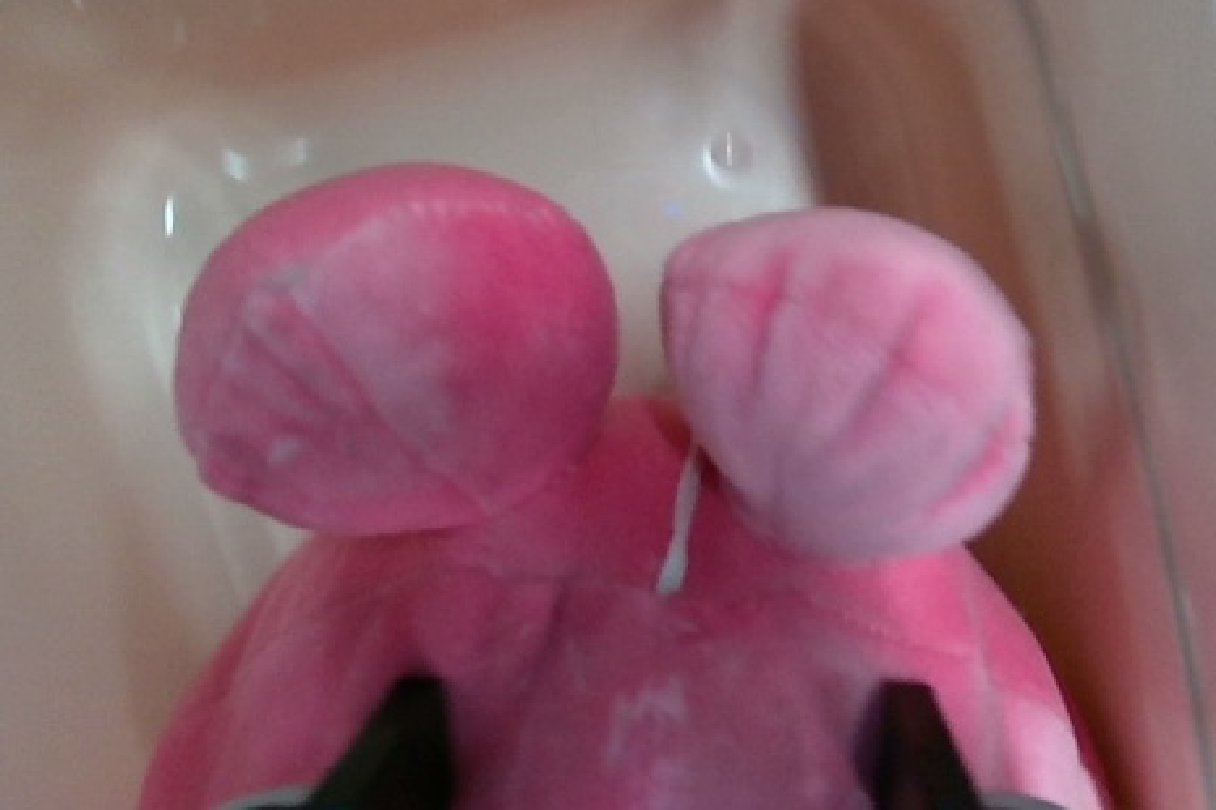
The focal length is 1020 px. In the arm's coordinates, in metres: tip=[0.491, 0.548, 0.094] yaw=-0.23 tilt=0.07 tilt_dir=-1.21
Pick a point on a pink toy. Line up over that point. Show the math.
Pink toy: at (660, 620)
Going straight down, the gripper lands at: (672, 730)
Gap right in the picture ≈ -0.001 m
Gap up in the picture ≈ 0.021 m
Picture right, in the arm's axes = (cos(yaw), sin(yaw)) = (cos(-0.23), sin(-0.23)) = (0.974, -0.228)
Picture up, in the arm's axes = (-sin(yaw), cos(yaw)) = (0.228, 0.974)
Move = gap right · picture right + gap up · picture up = -0.001 · (0.974, -0.228) + 0.021 · (0.228, 0.974) = (0.004, 0.021) m
Target = tip + move = (0.491, 0.548) + (0.004, 0.021) = (0.495, 0.569) m
Distance to move = √(0.004² + 0.021²) = 0.021 m
Lined up before the move (within 0.02 m)? 0.021 ≥ 0.02, so no
